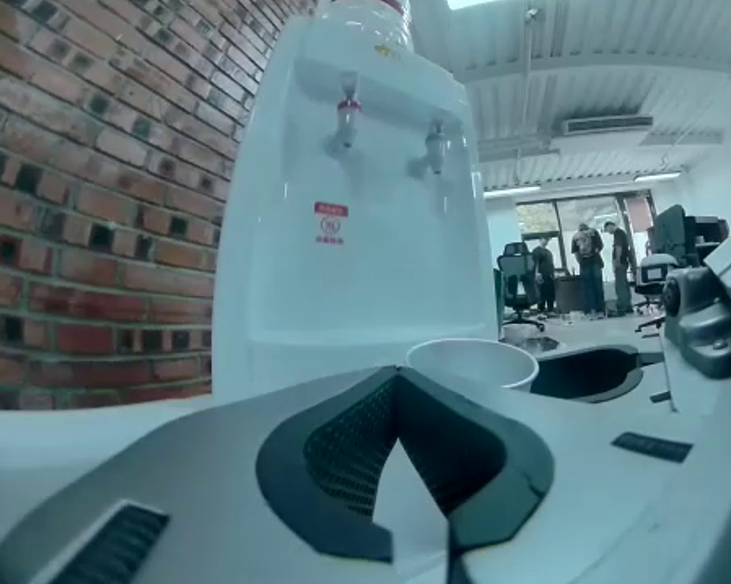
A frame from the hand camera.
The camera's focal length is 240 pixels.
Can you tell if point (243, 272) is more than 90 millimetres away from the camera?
yes
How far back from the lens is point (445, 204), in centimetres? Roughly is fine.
28 centimetres
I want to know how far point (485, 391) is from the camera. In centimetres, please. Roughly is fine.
8 centimetres
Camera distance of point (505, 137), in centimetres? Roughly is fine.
275 centimetres
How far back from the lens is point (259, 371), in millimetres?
174 millimetres
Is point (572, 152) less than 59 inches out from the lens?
no
